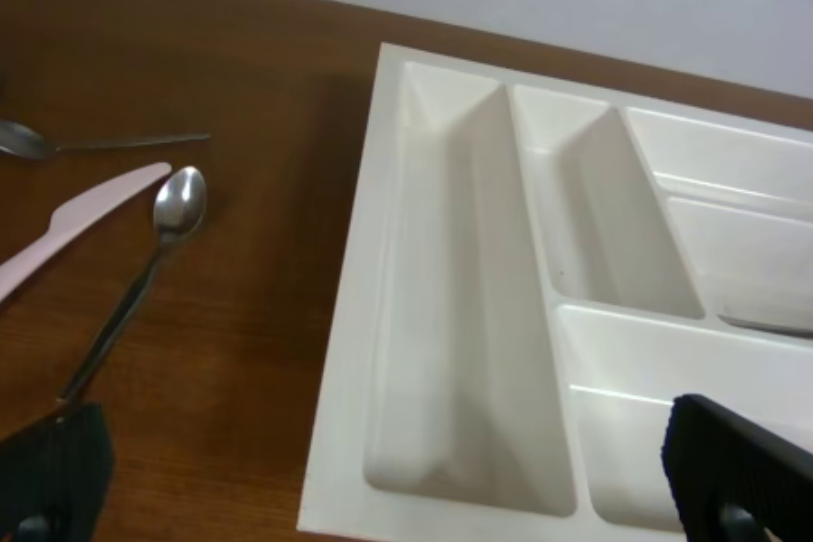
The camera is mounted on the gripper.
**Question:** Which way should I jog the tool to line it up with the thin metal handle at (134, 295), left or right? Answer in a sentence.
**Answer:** That's left.

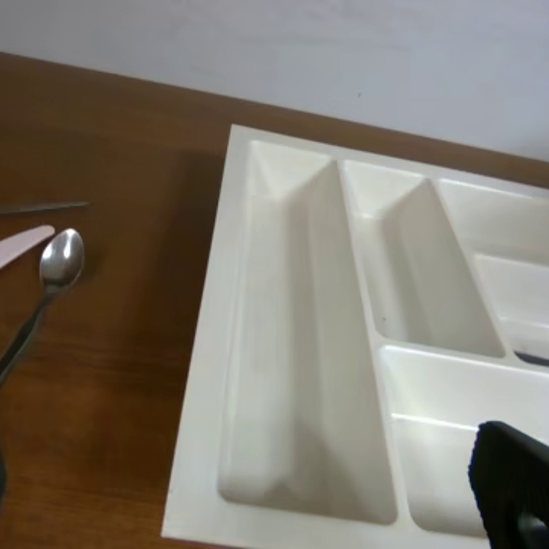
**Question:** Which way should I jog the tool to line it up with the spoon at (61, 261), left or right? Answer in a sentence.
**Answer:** That's left.

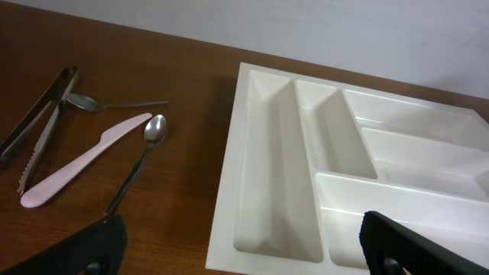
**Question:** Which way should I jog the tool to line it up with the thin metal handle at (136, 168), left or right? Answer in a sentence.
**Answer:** That's left.

